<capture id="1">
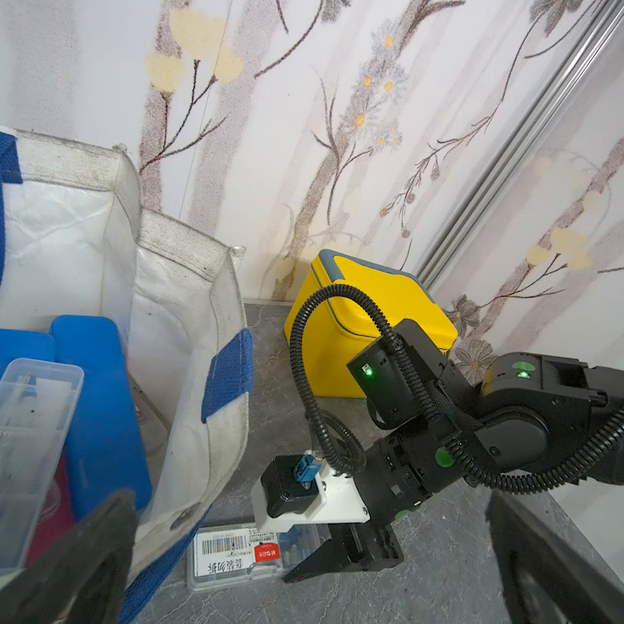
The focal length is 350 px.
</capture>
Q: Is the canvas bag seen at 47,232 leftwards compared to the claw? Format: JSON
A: {"estimate": true}
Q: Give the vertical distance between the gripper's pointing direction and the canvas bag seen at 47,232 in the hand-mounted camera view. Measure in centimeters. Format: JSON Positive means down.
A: {"down_cm": -1.8}
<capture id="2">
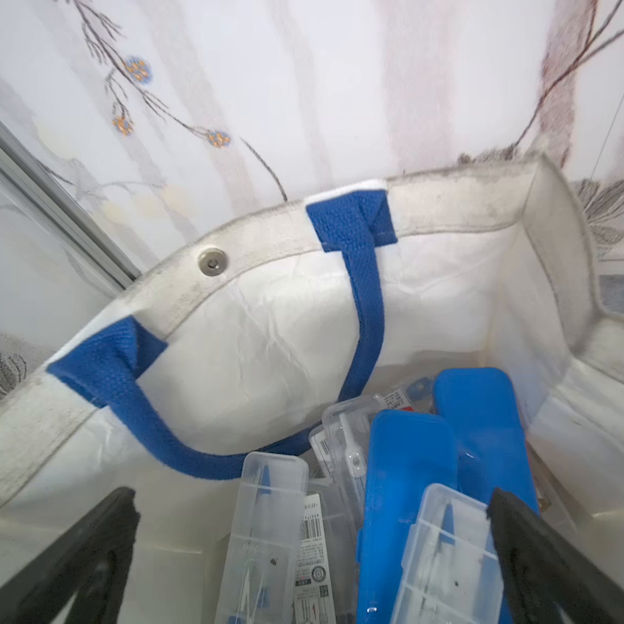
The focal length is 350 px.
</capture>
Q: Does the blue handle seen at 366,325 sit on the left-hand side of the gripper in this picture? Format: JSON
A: {"estimate": false}
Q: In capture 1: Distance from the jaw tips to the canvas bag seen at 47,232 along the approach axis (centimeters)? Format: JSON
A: {"estimate_cm": 19.3}
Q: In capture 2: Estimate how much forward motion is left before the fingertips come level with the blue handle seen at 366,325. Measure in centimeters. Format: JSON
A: {"estimate_cm": 13.0}
